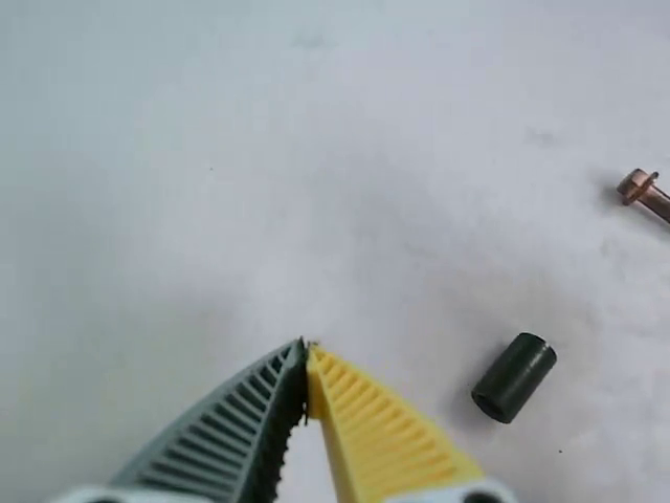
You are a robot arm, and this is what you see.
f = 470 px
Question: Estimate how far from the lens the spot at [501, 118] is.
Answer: Approximately 24.4 cm.

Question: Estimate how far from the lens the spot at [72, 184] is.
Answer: Approximately 21.6 cm.

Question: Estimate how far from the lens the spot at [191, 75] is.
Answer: Approximately 24.7 cm.

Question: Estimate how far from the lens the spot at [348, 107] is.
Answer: Approximately 24.3 cm.

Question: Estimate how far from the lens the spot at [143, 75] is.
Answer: Approximately 24.6 cm.

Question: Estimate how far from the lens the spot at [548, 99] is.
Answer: Approximately 25.1 cm.

